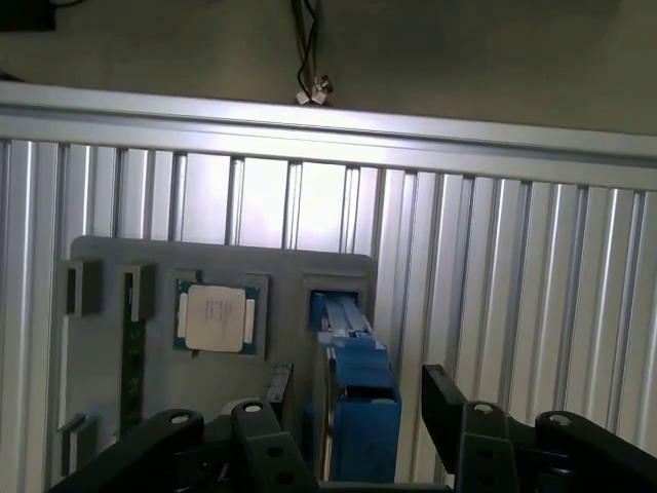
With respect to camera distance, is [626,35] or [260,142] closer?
[260,142]

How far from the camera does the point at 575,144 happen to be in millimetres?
274

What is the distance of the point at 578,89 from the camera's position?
3.598 ft

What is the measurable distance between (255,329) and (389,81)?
992 millimetres

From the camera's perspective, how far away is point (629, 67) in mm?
1103

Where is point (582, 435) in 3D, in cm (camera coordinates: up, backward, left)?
(-4.2, -9.0, -5.7)

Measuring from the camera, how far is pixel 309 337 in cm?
27.2

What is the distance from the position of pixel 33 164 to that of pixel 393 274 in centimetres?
25.8

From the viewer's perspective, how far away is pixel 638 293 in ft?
0.92

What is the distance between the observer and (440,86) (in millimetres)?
1088

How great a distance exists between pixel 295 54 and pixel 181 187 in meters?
0.94

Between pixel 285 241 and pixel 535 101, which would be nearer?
pixel 285 241

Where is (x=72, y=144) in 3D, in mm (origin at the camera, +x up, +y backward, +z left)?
(73, -273, 174)

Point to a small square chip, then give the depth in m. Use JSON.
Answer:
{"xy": [217, 317], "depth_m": 0.257}

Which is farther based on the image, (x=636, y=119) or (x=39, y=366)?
(x=636, y=119)

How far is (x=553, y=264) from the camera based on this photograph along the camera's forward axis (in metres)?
0.28

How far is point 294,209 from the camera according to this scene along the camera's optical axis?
0.28m

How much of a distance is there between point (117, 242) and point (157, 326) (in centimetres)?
6.1

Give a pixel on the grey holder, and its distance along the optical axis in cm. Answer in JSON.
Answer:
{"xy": [217, 260], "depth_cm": 26.9}
